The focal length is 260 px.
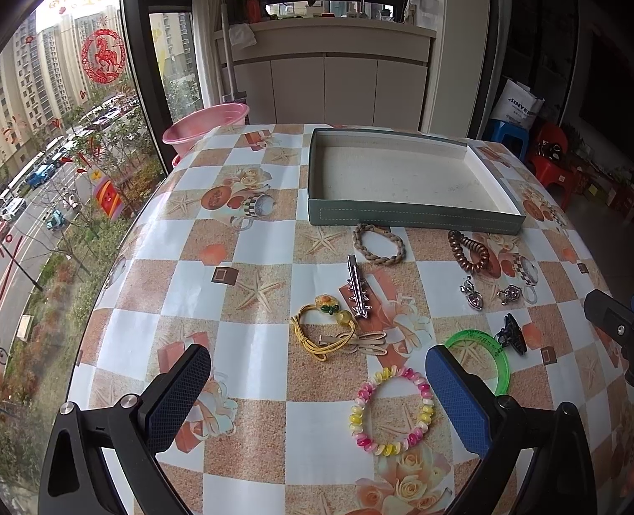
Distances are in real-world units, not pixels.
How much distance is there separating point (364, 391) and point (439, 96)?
4.874 feet

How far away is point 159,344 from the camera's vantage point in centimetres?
19.0

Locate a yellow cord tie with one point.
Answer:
(322,328)

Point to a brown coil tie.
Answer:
(468,251)

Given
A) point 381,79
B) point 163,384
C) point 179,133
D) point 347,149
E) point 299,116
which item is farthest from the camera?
point 299,116

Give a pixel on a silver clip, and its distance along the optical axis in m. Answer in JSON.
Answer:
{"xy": [356, 293], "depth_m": 0.227}

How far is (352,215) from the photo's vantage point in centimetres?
27.9

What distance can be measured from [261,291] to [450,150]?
417mm

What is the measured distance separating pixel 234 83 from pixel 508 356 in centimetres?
152.3

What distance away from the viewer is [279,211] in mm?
310

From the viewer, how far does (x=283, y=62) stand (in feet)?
3.604

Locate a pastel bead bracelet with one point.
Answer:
(391,410)

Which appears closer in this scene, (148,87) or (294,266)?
(294,266)

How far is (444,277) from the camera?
24.2cm

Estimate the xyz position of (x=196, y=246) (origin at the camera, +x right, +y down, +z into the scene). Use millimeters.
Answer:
(-135, -14, 266)

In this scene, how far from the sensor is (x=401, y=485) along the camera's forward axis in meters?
0.122

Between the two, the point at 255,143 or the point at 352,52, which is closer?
the point at 255,143

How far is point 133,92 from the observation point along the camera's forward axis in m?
0.771

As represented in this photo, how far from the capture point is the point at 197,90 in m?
1.224

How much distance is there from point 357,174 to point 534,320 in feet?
0.990

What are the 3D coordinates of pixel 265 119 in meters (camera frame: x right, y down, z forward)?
(-0.308, -0.840, 1.384)

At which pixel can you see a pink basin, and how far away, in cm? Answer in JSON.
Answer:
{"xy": [207, 122], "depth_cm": 105.4}

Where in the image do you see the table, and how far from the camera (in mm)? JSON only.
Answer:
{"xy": [167, 279], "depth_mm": 235}
